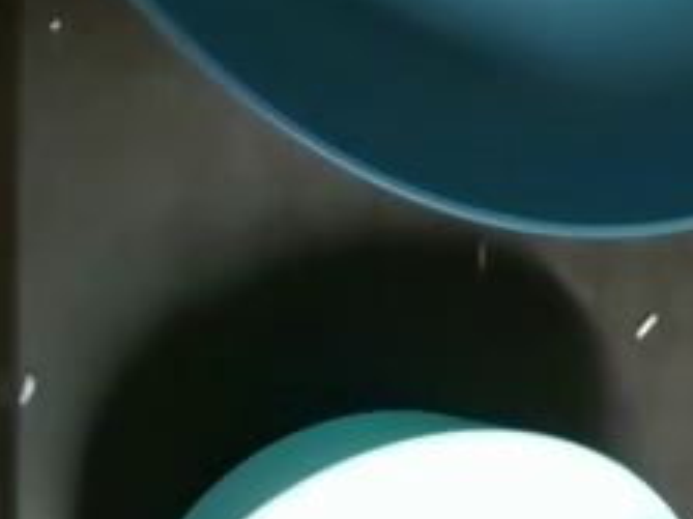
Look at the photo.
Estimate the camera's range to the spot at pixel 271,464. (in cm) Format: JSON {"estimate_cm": 18.5}
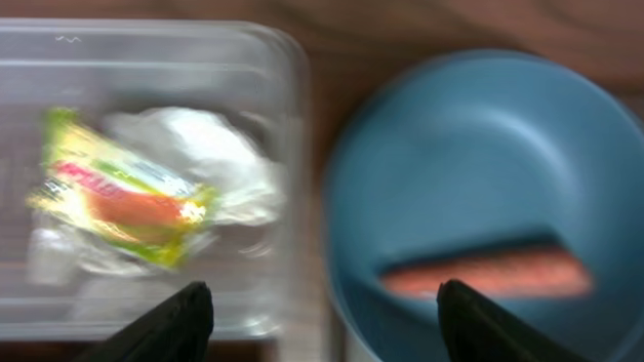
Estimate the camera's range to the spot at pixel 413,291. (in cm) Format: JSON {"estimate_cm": 22.3}
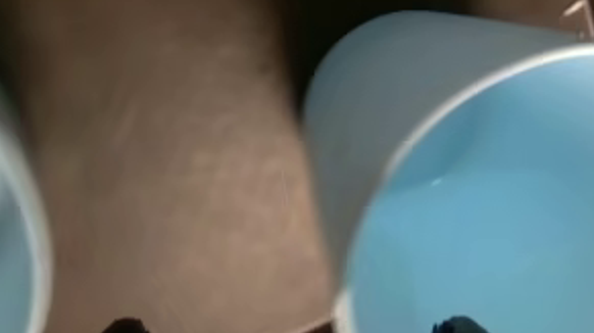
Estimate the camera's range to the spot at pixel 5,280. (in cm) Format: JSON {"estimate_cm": 16.4}
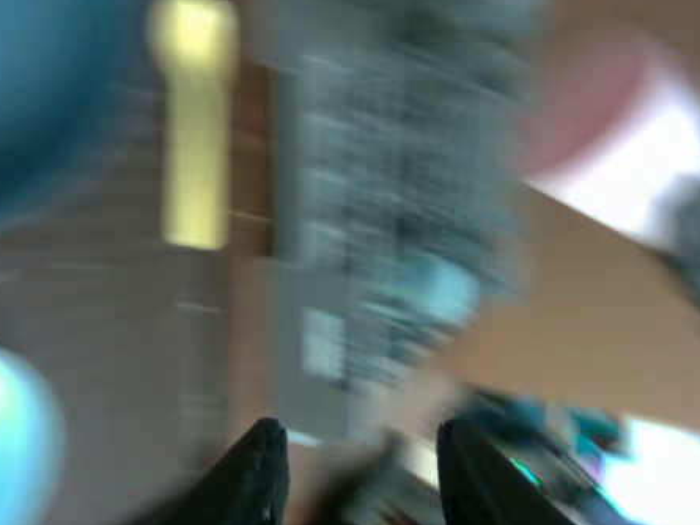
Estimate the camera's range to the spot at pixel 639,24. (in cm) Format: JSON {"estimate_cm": 76.7}
